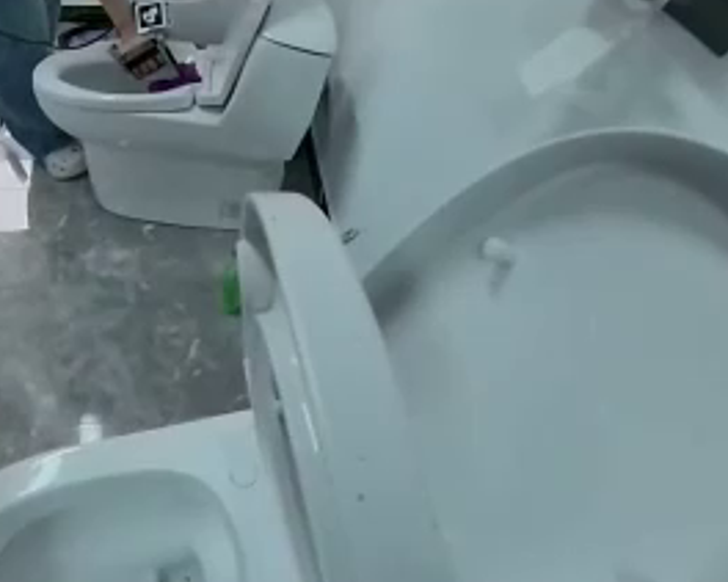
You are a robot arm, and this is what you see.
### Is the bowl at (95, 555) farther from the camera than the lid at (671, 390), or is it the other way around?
bowl

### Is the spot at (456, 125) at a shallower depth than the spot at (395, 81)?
yep

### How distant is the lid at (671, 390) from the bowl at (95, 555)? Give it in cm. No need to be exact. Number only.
76

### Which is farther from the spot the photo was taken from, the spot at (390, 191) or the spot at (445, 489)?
spot at (390, 191)

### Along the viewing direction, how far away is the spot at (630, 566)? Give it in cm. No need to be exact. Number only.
17

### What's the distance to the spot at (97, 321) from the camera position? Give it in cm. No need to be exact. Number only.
98

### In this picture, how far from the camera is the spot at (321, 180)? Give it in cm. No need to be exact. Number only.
147

